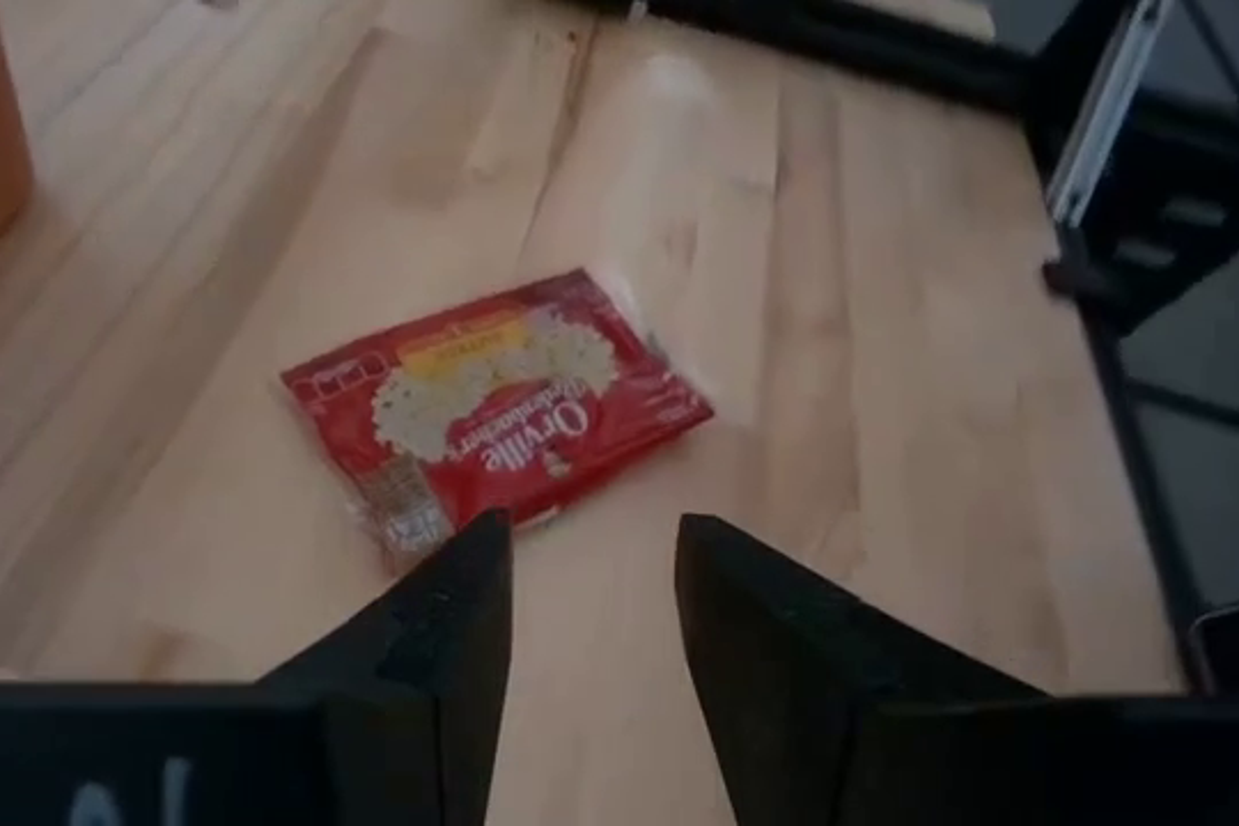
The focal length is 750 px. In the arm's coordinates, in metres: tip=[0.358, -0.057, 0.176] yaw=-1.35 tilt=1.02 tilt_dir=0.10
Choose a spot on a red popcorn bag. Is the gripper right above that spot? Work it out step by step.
Red popcorn bag: pixel (492, 418)
Spot straight below the gripper: (467, 798)
Offset right in the picture ~ -0.001 m
Offset up in the picture ~ 0.144 m
Picture right, in the arm's axes = (cos(yaw), sin(yaw)) = (cos(-1.35), sin(-1.35)) = (0.219, -0.976)
Picture up, in the arm's axes = (-sin(yaw), cos(yaw)) = (0.976, 0.219)
Move = offset right * picture right + offset up * picture up = -0.001 * (0.219, -0.976) + 0.144 * (0.976, 0.219) = (0.140, 0.033) m
New position = tip + move = (0.358, -0.057) + (0.140, 0.033) = (0.498, -0.024) m
Distance to move = sqrt(0.140**2 + 0.033**2) = 0.144 m
Lined up (within 0.02 m)? 0.144 >= 0.02, so no
